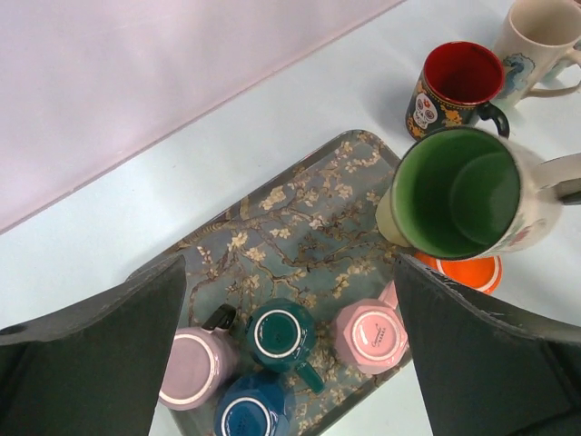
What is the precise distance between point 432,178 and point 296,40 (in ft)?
1.262

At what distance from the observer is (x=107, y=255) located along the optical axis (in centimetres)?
52.0

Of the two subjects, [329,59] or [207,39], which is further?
[329,59]

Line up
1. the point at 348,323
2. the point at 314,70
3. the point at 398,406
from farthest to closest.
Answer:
the point at 314,70
the point at 398,406
the point at 348,323

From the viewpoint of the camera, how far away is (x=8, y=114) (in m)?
0.416

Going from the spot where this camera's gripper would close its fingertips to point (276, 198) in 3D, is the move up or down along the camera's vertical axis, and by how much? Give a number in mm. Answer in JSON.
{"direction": "up", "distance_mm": 51}

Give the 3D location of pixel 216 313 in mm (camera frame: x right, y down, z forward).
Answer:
(-91, 110, 418)

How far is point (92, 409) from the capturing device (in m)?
0.081

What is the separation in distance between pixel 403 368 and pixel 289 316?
0.188 m

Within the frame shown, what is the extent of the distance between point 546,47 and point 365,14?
0.308 meters

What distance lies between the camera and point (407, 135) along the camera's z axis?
0.560m

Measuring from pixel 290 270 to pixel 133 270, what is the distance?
22.7cm

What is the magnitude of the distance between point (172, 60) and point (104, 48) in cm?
9.0

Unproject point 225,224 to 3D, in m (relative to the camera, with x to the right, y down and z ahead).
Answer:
(-0.100, 0.006, 0.521)

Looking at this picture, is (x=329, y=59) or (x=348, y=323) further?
(x=329, y=59)

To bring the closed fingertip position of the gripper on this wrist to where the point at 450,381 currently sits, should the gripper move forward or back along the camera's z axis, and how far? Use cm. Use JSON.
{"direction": "back", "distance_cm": 5.2}

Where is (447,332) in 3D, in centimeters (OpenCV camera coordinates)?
(4.3, 3.1, 9.8)

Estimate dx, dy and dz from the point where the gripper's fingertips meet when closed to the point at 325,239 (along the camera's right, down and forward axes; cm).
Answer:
(4.7, 0.9, 35.5)

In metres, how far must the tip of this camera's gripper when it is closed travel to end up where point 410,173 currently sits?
0.207

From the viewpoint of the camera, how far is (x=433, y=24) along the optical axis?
0.634m

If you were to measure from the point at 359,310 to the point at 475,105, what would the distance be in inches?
11.89

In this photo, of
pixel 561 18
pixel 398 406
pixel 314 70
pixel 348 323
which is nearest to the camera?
pixel 348 323

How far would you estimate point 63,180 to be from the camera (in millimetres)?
542

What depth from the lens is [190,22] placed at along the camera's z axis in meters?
0.451

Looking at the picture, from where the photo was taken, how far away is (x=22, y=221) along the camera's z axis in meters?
0.549

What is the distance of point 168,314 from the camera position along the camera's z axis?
5.08 inches
